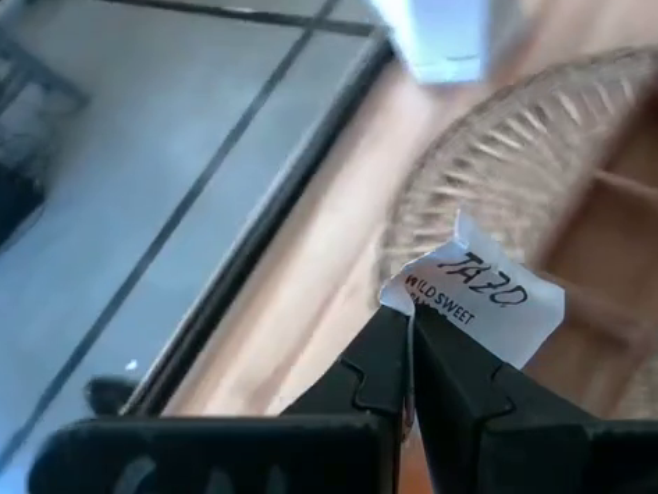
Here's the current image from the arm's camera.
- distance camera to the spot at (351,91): 0.468 meters
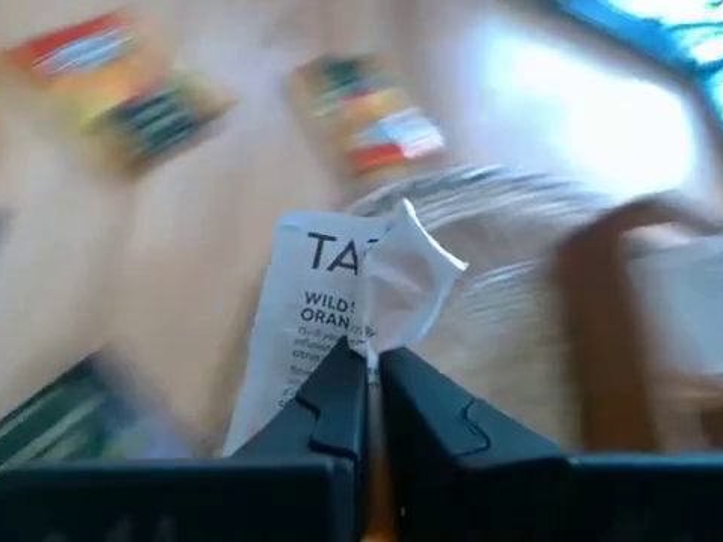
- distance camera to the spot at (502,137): 0.340 meters
